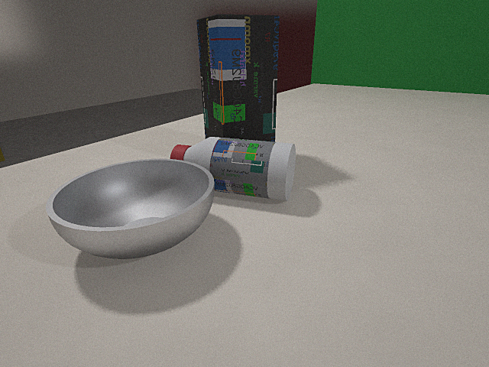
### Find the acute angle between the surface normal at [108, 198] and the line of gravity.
Approximately 52 deg.

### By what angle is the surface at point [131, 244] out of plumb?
Approximately 12 deg.

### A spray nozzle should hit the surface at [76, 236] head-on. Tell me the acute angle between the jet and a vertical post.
Approximately 85 deg.

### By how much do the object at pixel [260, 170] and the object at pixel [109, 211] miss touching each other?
Approximately 15 mm.

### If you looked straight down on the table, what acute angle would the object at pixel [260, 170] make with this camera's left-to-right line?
Approximately 18 deg.

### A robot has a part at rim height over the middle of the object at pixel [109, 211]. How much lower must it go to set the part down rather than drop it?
Approximately 38 mm.

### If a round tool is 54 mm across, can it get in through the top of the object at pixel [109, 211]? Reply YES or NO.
YES.

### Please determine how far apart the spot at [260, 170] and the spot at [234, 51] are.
Approximately 117 mm.

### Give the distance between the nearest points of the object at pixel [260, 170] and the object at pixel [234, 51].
Approximately 9 mm.

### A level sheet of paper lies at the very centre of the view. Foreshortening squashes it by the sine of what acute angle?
Approximately 26 deg.

